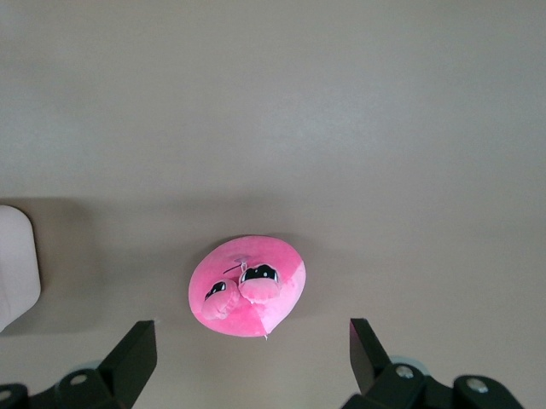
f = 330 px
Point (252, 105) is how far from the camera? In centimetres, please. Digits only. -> 56.1
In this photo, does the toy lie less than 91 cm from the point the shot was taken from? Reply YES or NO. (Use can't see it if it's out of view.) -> YES
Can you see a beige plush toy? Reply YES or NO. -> NO
